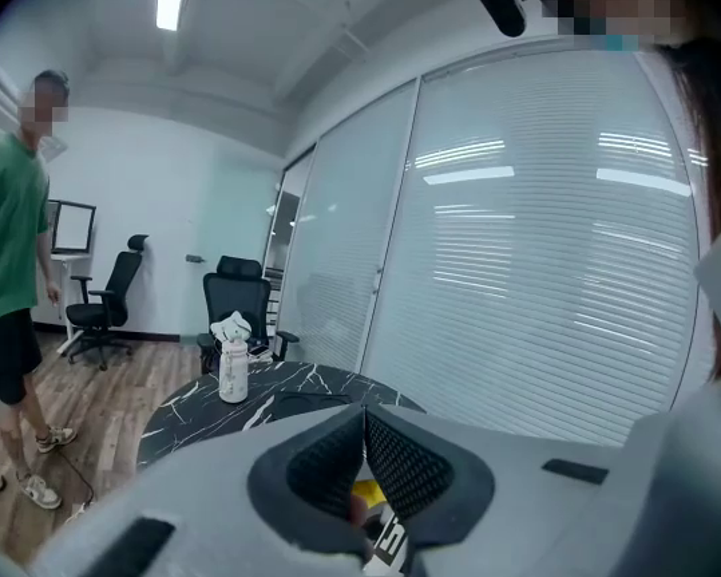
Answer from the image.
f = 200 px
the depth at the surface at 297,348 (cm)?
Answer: 137.2 centimeters
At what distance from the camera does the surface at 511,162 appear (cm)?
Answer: 54.9 centimeters
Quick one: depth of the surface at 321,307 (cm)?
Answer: 121.2 centimeters
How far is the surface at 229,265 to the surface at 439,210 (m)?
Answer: 1.470 meters
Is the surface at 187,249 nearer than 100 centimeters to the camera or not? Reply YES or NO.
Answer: NO
